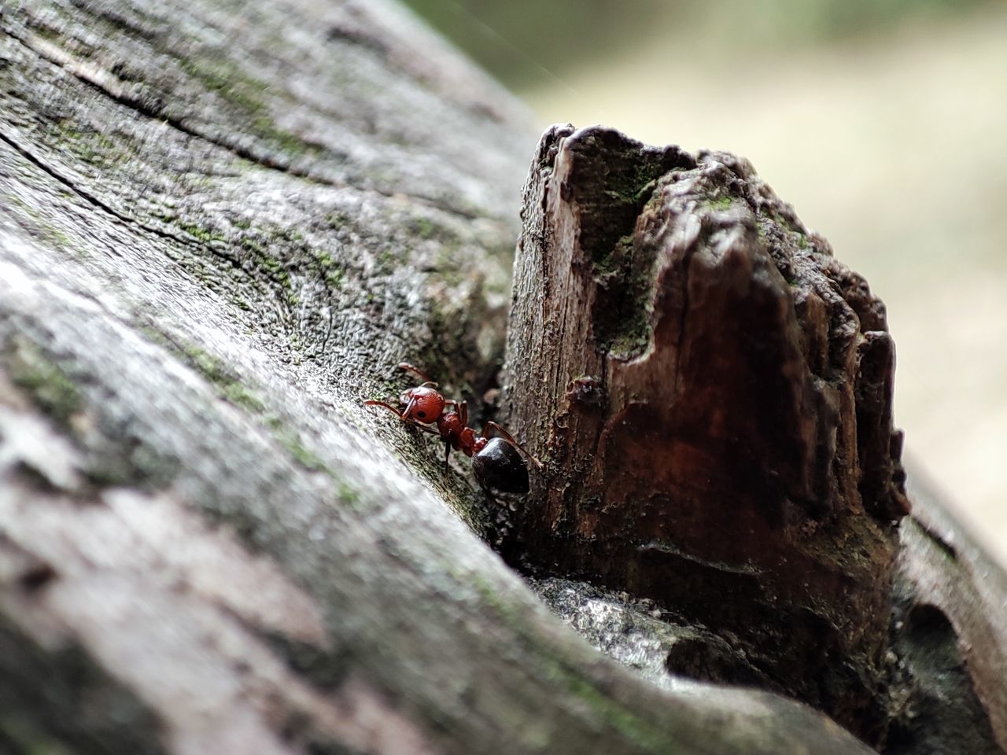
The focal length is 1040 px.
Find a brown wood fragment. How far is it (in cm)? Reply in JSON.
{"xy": [707, 409], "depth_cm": 2.6}
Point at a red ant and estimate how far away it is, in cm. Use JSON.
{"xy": [464, 439], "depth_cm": 3.3}
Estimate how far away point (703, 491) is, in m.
0.03
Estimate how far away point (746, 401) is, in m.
0.03
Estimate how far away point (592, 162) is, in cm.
2.7
